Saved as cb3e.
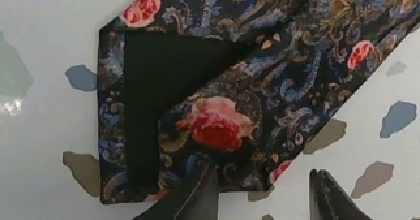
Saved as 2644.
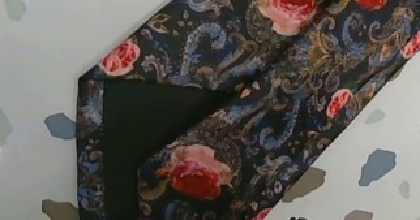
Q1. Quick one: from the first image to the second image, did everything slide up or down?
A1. down

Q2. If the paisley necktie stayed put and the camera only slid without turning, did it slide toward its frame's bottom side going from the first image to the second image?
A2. no

